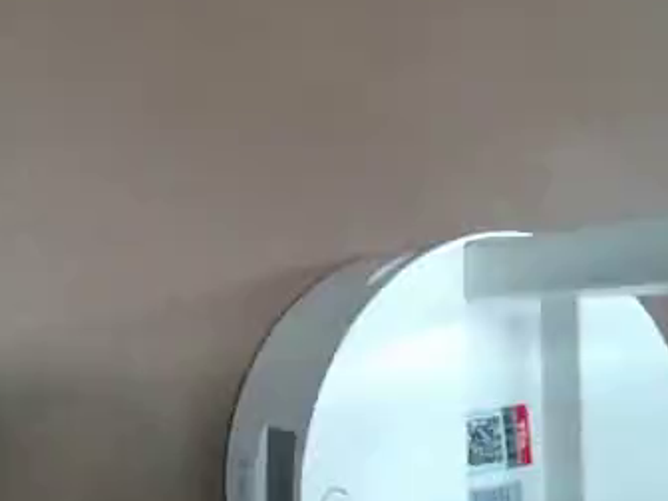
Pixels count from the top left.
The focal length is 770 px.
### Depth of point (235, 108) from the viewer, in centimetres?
19.1

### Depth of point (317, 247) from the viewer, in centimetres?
19.9

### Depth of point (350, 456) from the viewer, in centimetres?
15.3

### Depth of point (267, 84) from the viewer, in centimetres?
19.7

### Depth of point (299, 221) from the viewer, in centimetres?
19.7

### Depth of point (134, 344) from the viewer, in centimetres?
17.0

